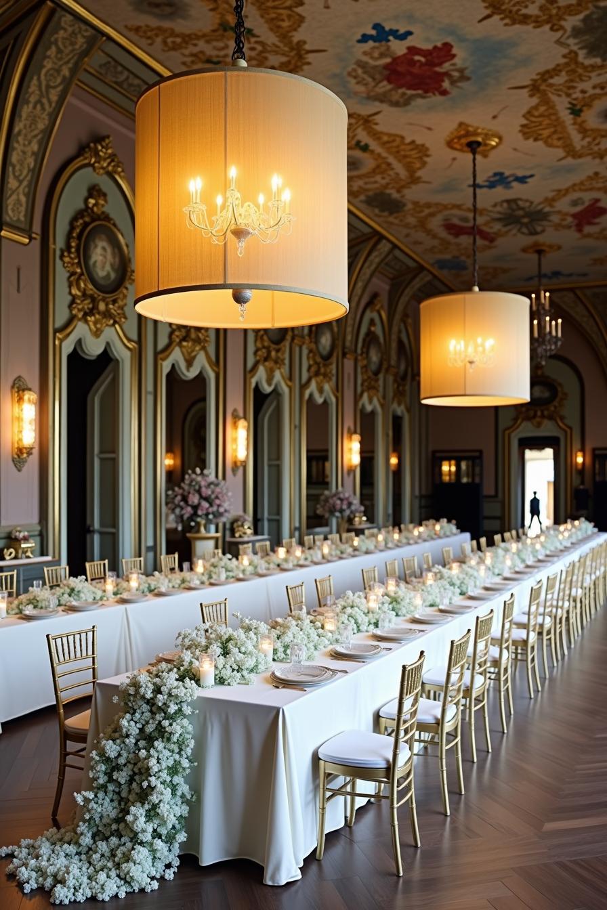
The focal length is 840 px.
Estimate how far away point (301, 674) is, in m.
4.578
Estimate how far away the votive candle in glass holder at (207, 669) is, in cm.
436.7
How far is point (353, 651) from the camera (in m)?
5.176
